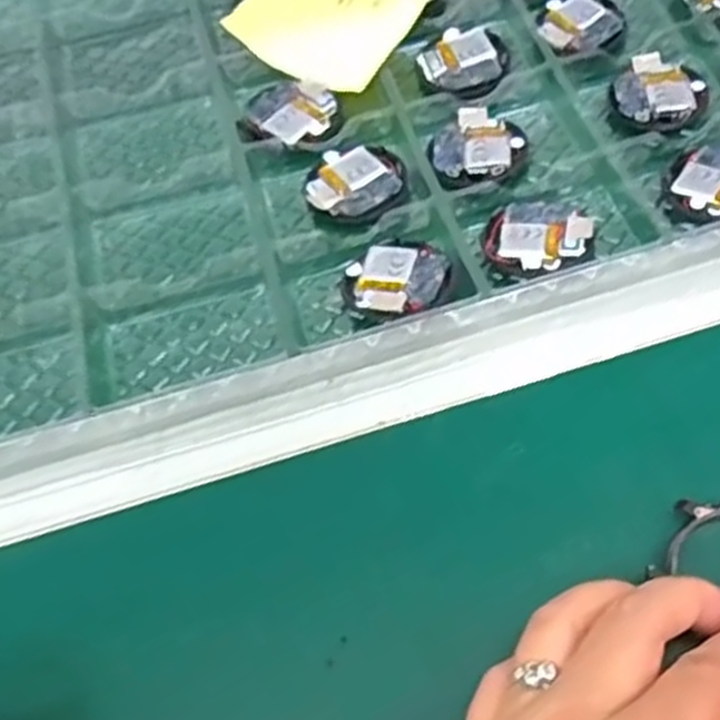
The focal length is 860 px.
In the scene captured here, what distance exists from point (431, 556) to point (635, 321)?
116 mm

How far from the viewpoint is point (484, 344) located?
31.4 cm

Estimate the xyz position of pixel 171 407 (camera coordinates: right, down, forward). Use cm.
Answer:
(-6.4, 1.8, 32.1)

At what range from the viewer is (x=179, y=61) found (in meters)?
0.444

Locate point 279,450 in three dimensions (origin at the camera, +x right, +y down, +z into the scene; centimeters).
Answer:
(-2.7, 3.2, 30.8)

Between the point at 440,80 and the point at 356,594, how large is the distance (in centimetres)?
24.1

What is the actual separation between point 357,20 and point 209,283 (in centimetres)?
14.7

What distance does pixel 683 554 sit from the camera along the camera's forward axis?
0.255 metres

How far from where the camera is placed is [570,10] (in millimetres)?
415

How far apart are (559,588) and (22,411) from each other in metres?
0.201

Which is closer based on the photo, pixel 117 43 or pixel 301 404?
pixel 301 404

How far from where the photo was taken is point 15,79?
17.93 inches

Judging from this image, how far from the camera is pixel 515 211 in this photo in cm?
34.3

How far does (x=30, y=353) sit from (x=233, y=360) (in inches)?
3.17

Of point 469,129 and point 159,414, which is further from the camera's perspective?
point 469,129

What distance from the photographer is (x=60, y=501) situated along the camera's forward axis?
1.015 feet

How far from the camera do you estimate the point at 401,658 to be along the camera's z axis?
0.261 metres

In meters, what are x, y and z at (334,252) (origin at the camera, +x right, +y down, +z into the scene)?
(-0.008, -0.042, 0.356)

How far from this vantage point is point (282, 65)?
41.9 centimetres

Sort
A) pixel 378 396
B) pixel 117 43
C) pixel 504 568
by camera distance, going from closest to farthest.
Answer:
1. pixel 504 568
2. pixel 378 396
3. pixel 117 43

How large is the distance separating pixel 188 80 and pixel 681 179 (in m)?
0.233

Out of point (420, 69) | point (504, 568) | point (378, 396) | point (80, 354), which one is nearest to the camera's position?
point (504, 568)

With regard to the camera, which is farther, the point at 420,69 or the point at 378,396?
the point at 420,69
